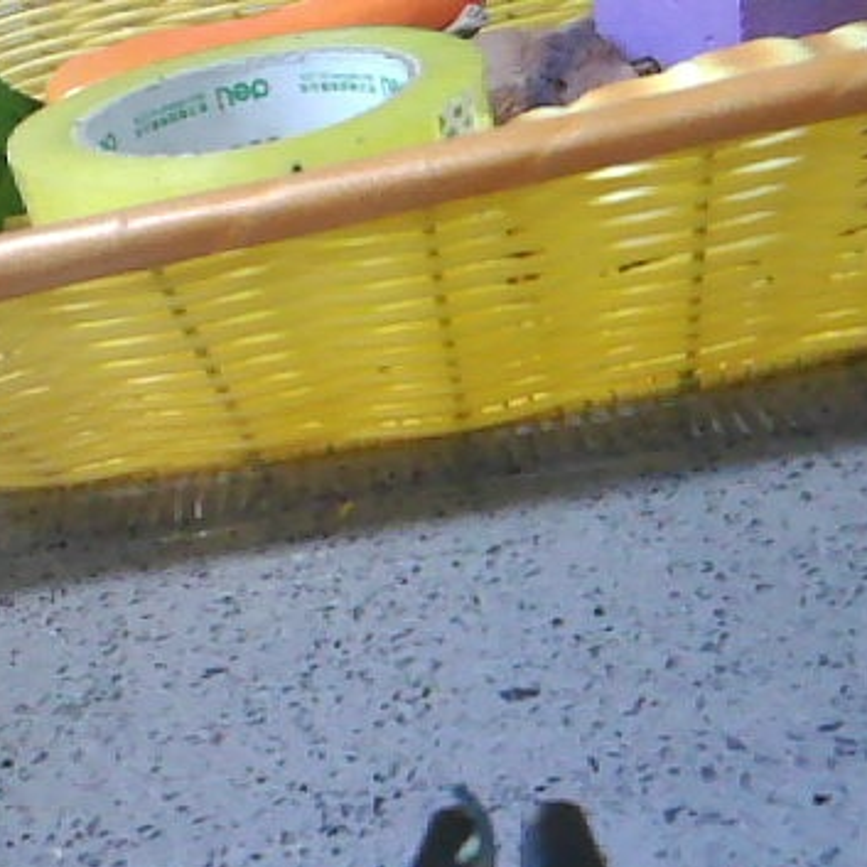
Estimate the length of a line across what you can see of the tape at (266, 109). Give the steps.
True size ≈ 10.7 cm
Edges: (10, 165), (485, 61)
Size in the image = √((485 − 10)² + (165 − 61)²) = 486 px
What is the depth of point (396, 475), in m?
0.247
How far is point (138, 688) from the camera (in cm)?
20.6
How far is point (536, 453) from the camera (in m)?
0.246
